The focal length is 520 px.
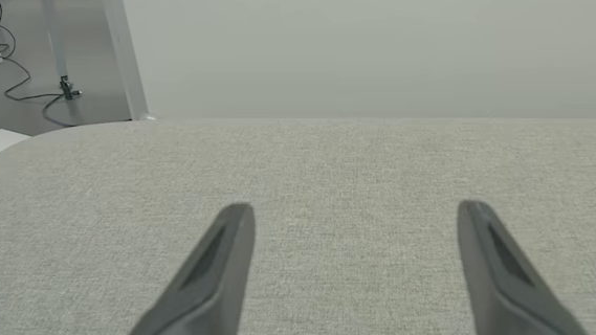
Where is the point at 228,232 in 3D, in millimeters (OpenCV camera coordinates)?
(-13, 12, 98)

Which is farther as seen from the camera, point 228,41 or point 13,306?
point 228,41

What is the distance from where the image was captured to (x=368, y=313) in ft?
0.808

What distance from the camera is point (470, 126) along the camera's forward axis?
1.368 ft

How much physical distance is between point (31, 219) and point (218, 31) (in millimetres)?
328

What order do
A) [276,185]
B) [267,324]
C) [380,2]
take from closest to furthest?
[267,324] → [276,185] → [380,2]

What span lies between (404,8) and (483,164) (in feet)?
0.884

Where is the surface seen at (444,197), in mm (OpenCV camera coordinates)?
(96, 19, 326)

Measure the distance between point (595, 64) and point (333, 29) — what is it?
30.9 centimetres

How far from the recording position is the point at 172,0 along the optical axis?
587mm

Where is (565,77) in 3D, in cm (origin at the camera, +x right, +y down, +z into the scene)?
(31.6, -10.7, 58.5)

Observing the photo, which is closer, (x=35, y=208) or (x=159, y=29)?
(x=35, y=208)

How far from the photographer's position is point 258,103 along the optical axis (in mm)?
643

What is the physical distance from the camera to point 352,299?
0.254 m

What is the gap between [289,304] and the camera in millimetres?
256

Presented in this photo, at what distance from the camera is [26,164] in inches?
16.54

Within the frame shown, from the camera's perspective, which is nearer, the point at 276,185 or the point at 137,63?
the point at 276,185

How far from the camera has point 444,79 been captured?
1.970 feet

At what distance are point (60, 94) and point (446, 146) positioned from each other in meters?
1.362

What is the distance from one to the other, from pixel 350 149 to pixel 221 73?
11.28 inches

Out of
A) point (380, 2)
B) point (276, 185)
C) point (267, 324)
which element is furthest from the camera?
point (380, 2)

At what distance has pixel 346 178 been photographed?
0.353m

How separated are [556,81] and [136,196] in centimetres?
49.3
